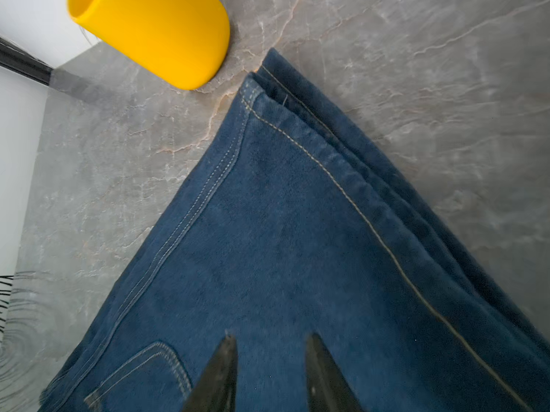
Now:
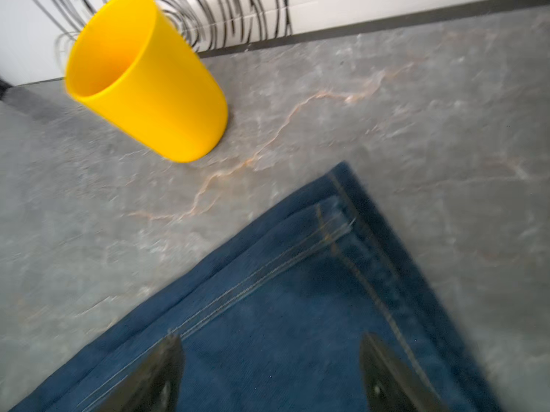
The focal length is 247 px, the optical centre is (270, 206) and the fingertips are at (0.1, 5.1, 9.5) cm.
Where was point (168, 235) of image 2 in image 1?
[189, 163]
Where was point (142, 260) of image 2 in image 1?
[170, 190]
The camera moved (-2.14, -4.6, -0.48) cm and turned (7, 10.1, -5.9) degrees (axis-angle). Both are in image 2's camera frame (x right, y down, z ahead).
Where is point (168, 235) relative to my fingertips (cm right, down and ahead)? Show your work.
In image 1: (189, 163)
Lens distortion: small, but non-square pixels can throw off triangulation
Estimated depth: about 23.1 cm
Right of the camera: about -9.6 cm
Down from the camera: about 2.5 cm
Offset = (right, down, depth) - fingertips = (-9.6, 2.5, 23.1) - (0.1, 5.1, 9.5) = (-9.7, -2.6, 13.6) cm
Between the fingers? no
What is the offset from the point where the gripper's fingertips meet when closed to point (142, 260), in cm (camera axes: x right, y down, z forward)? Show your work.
In image 1: (170, 190)
Lens distortion: small, but non-square pixels can throw off triangulation
Estimated depth: about 23.4 cm
Right of the camera: about -12.1 cm
Down from the camera: about 4.7 cm
Offset = (right, down, depth) - fingertips = (-12.1, 4.7, 23.4) - (0.1, 5.1, 9.5) = (-12.2, -0.4, 13.9) cm
Between the fingers? no
